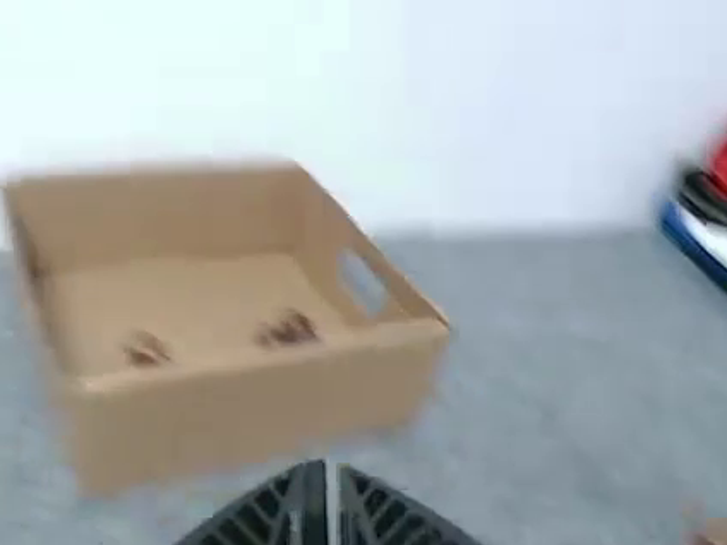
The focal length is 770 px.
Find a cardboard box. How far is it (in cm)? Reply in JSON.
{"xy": [196, 257], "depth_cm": 53.3}
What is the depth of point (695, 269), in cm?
68.1
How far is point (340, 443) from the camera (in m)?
0.420
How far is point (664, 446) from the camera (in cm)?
47.7
